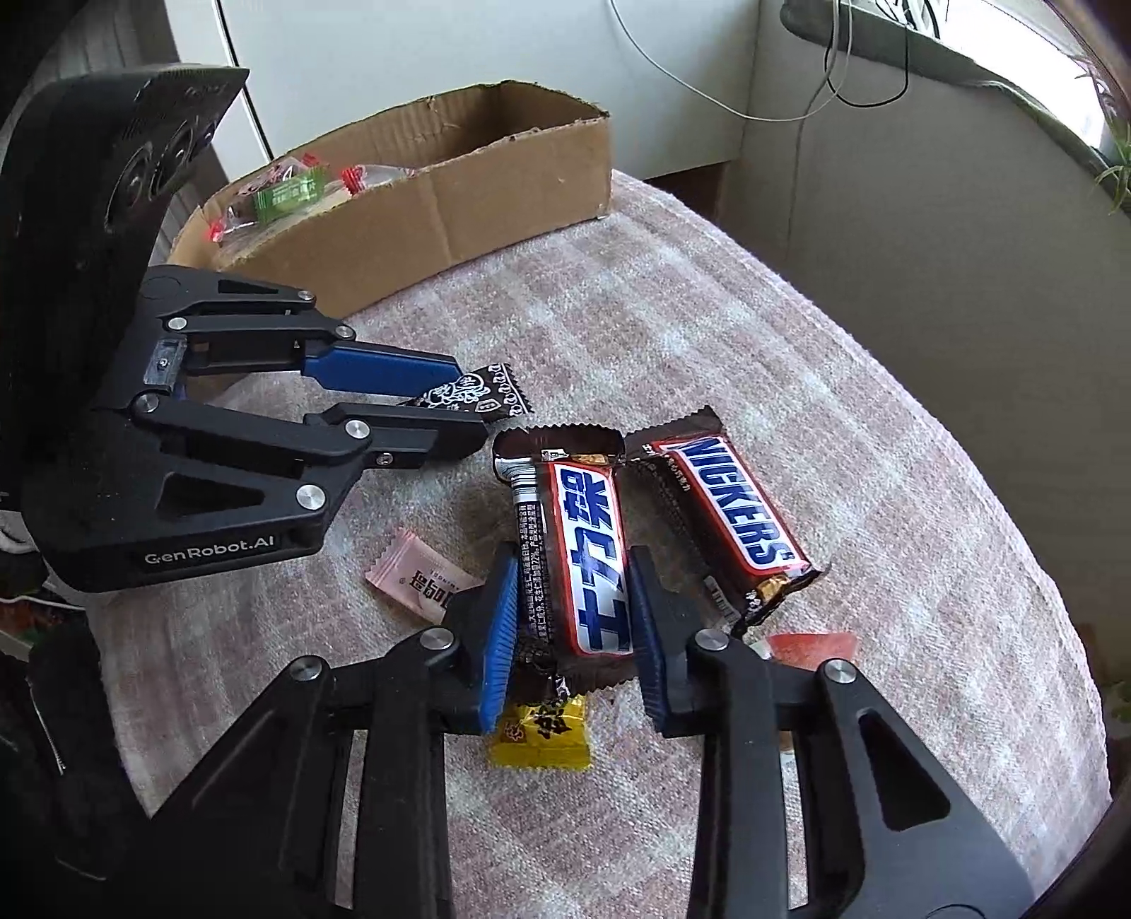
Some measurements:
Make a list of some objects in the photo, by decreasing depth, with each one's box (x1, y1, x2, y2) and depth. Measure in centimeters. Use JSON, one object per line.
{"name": "brown cardboard box", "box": [169, 81, 611, 318], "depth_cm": 17.0}
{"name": "black candy packet", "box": [402, 363, 532, 423], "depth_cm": 15.7}
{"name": "pink candy packet", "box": [365, 529, 484, 624], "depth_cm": 12.9}
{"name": "pink candy packet", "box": [751, 633, 859, 671], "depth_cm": 10.3}
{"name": "yellow candy wrapper", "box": [489, 695, 590, 771], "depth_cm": 9.8}

